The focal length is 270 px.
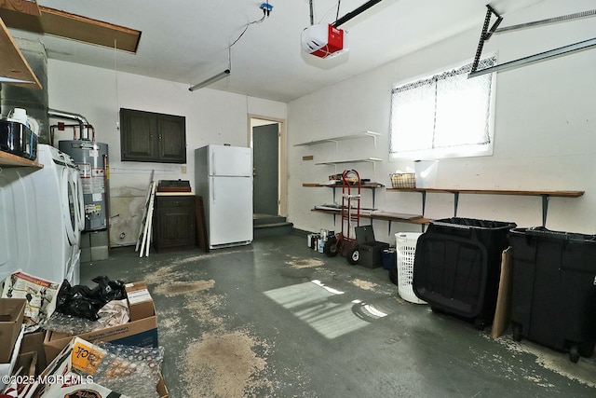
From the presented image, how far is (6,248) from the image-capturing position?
216 centimetres

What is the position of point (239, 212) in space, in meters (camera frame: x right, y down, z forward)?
(-1.06, 0.24, 4.92)

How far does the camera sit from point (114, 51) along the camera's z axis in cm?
387

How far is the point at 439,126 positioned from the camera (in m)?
3.52

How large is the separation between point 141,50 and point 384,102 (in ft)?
11.9

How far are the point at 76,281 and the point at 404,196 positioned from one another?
13.9ft

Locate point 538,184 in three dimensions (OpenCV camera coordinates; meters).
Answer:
(2.43, -0.15, 2.73)

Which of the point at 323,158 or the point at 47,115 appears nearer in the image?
the point at 47,115

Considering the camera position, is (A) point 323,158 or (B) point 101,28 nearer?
(B) point 101,28

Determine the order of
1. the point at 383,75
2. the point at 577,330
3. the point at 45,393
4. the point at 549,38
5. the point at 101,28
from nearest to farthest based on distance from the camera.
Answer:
1. the point at 45,393
2. the point at 577,330
3. the point at 549,38
4. the point at 101,28
5. the point at 383,75

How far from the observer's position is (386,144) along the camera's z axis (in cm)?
416

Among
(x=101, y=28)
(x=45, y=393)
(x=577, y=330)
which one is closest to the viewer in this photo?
(x=45, y=393)

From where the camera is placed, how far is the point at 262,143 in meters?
6.79

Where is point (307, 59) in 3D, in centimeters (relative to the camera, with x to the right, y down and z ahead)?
(15, -208, 402)

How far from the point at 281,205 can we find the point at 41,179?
178 inches

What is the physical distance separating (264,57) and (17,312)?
3830mm

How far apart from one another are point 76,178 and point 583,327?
496 cm

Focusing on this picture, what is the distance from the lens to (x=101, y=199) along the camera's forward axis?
3.97 meters

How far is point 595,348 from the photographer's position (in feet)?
6.42

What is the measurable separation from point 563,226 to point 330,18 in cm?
321

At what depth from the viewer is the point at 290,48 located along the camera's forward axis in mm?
3695

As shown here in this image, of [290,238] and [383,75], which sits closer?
[383,75]

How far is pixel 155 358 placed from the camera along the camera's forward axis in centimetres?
154
